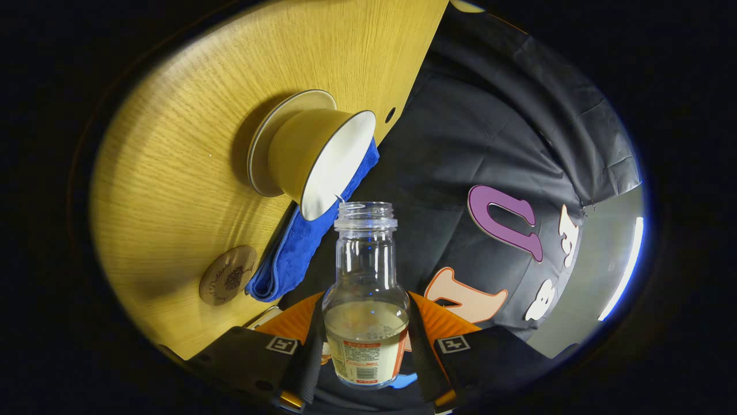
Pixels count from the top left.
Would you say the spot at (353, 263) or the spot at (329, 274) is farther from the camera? The spot at (329, 274).
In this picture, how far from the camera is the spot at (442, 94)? 0.461m.
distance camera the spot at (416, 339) 0.080m.
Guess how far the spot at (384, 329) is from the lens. 0.093m.
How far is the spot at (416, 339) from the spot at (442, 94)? 0.686m.
